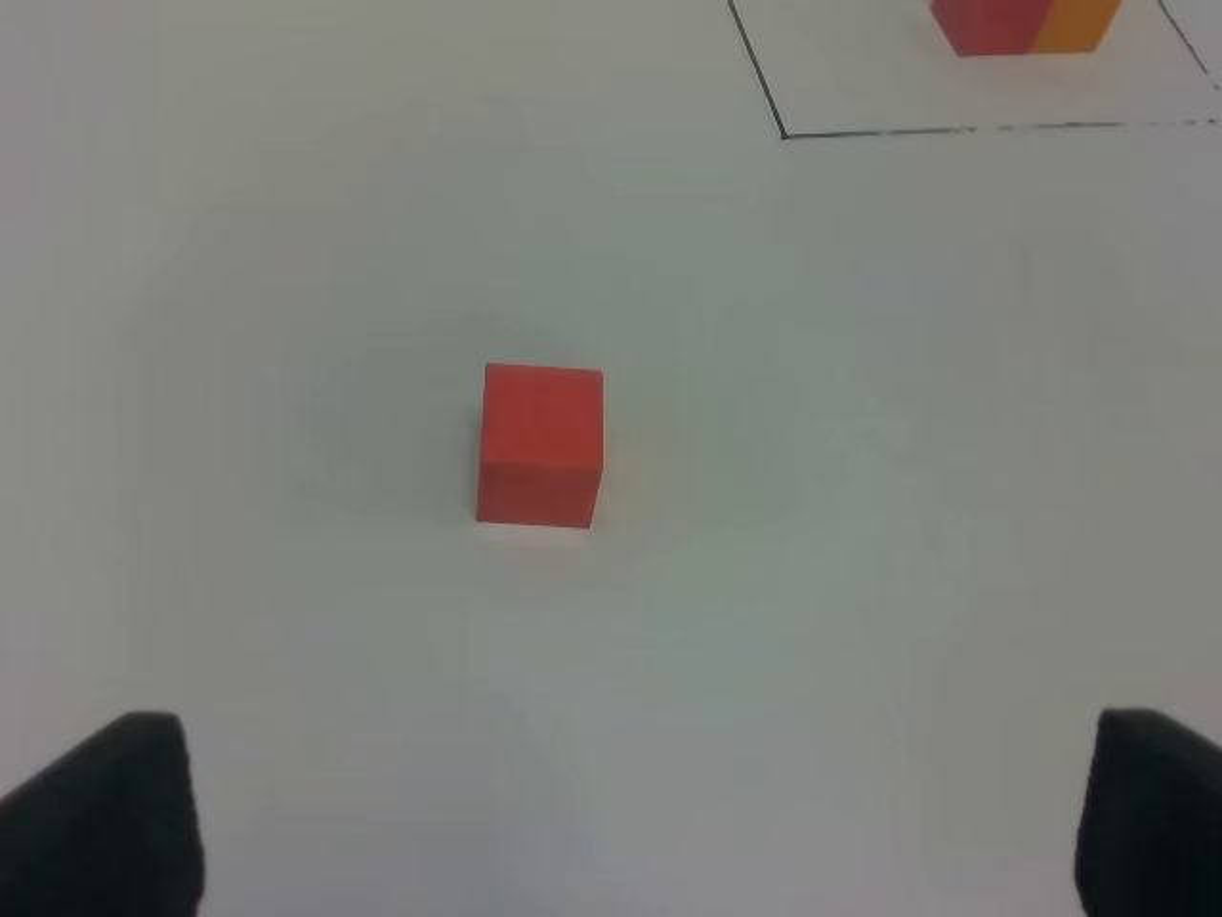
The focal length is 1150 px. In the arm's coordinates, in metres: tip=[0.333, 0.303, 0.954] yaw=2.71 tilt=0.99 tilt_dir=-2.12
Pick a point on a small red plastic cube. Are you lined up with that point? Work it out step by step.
Small red plastic cube: at (541, 444)
Going straight down, the gripper lands: below the image
Offset right in the image ≈ 0.004 m
Offset up in the image ≈ 0.166 m
Image right, in the arm's axes = (cos(yaw), sin(yaw)) = (cos(2.71), sin(2.71)) = (-0.908, 0.418)
Image up, in the arm's axes = (-sin(yaw), cos(yaw)) = (-0.418, -0.908)
Move = offset right * image right + offset up * image up = 0.004 * (-0.908, 0.418) + 0.166 * (-0.418, -0.908) = (-0.073, -0.149) m
Target = tip + move = (0.333, 0.303) + (-0.073, -0.149) = (0.260, 0.154) m
Length of the move = sqrt((-0.073)^2 + (-0.149)^2) = 0.166 m
Lined up (within 0.02 m)? 0.166 >= 0.02, so no
